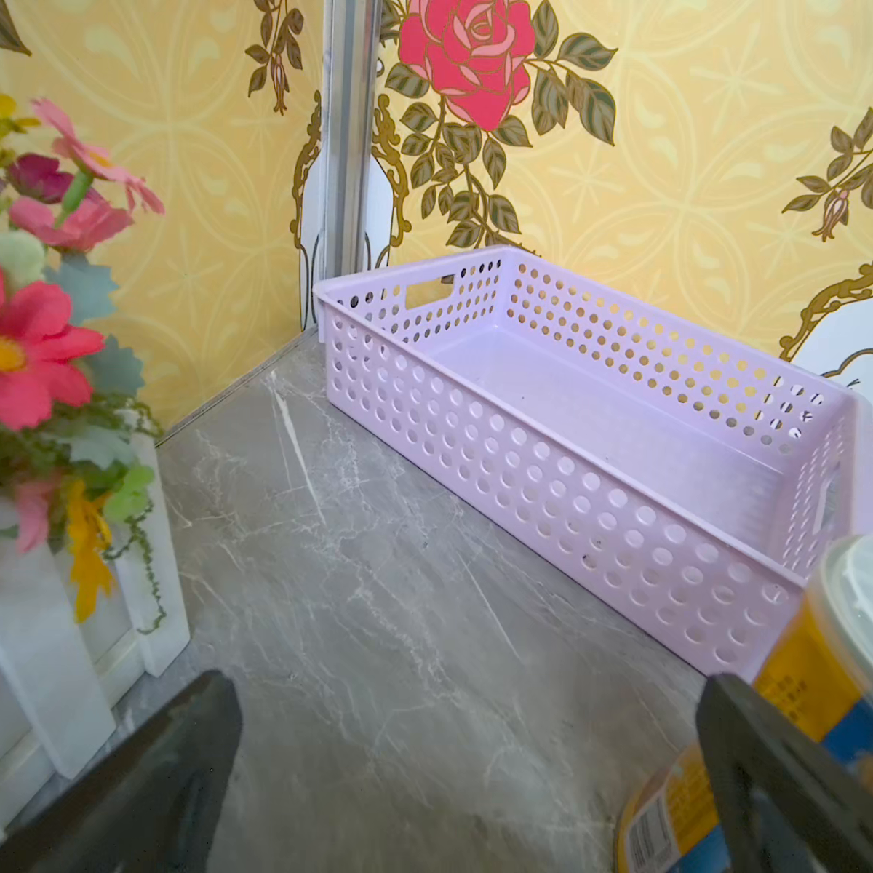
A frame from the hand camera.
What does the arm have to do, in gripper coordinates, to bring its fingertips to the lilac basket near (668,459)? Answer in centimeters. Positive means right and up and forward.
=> +17.1, -11.8, +28.3
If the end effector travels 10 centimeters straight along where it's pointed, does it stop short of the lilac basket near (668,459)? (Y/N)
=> Y
